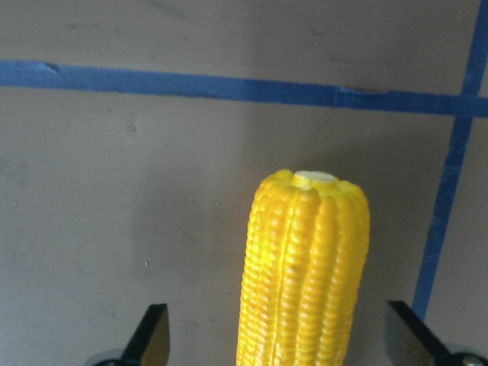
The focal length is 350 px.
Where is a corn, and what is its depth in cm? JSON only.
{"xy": [309, 225], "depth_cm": 12.7}
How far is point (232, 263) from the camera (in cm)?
18.0
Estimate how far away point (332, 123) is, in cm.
16.6
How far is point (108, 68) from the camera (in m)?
0.148
